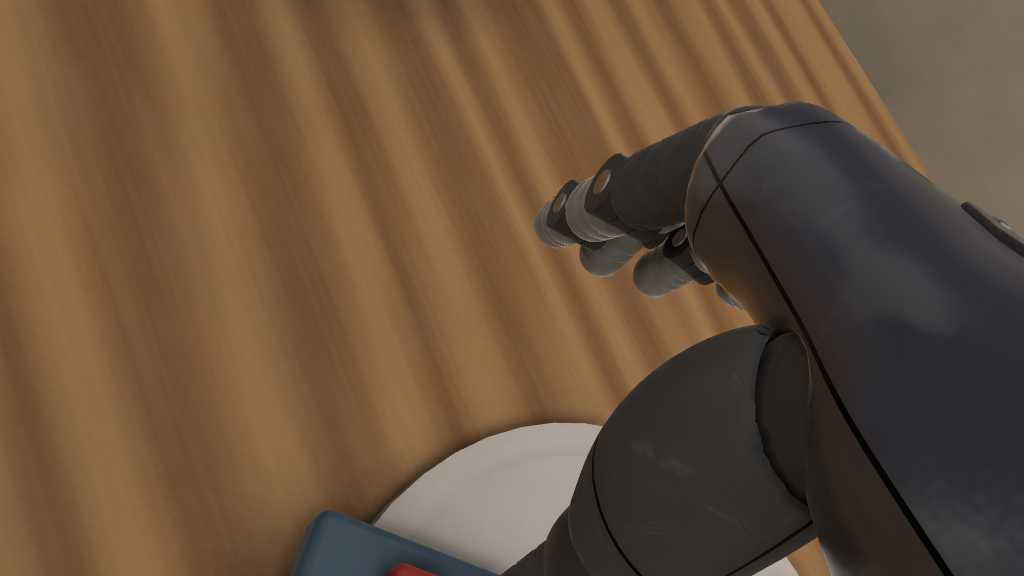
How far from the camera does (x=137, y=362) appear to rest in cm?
30.0

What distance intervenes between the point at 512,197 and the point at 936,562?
374 millimetres

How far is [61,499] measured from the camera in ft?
0.881

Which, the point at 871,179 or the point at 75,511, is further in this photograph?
the point at 75,511

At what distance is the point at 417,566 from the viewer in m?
0.282

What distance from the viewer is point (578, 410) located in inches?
15.41

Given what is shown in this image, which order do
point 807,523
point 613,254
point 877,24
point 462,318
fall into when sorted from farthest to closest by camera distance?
1. point 877,24
2. point 462,318
3. point 613,254
4. point 807,523

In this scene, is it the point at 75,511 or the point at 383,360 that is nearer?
the point at 75,511

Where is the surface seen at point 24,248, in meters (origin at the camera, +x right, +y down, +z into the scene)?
(-0.186, -0.015, 0.298)

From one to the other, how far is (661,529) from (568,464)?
25.9cm

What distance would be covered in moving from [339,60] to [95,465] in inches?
9.35

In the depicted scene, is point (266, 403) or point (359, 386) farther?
point (359, 386)

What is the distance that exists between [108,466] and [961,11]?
7.960 ft

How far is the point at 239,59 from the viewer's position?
0.385 m

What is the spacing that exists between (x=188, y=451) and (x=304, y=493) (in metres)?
0.047

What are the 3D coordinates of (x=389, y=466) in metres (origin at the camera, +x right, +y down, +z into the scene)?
(-0.052, 0.076, 0.331)

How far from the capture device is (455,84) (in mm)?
451

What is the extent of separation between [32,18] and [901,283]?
1.240 feet

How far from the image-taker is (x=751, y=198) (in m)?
0.115

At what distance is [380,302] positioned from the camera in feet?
1.193

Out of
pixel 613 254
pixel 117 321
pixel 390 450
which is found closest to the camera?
pixel 613 254

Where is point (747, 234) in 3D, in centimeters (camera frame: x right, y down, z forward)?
(3.4, -0.8, 11.3)

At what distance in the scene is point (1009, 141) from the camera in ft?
6.852
